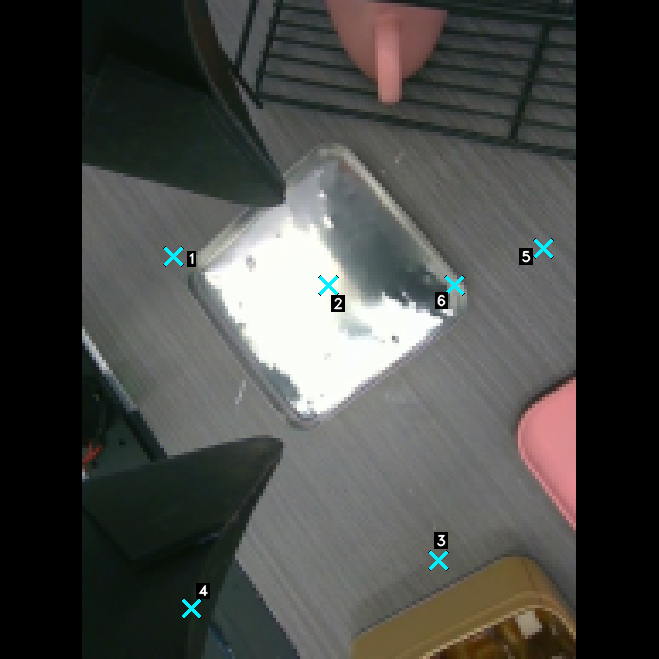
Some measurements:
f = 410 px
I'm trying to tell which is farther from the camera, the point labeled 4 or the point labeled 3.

the point labeled 3

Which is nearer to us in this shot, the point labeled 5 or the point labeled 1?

the point labeled 5

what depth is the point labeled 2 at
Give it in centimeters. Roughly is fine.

34 cm

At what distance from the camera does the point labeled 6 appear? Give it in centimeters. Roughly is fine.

32 cm

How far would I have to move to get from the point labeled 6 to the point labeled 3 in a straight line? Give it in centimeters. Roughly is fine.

23 cm

